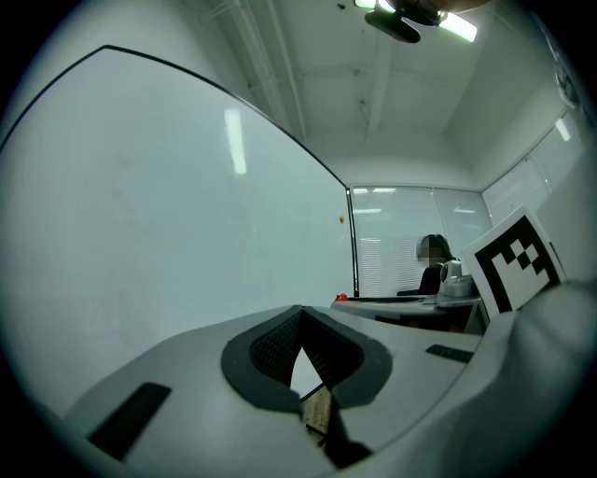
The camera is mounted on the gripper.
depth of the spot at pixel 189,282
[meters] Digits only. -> 0.186
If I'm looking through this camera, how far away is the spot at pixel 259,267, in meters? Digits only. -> 0.290
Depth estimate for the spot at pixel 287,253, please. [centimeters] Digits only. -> 35.7
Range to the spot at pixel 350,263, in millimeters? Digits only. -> 631
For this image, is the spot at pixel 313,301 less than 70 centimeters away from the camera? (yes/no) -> Yes
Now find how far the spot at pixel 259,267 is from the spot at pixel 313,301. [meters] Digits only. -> 0.209
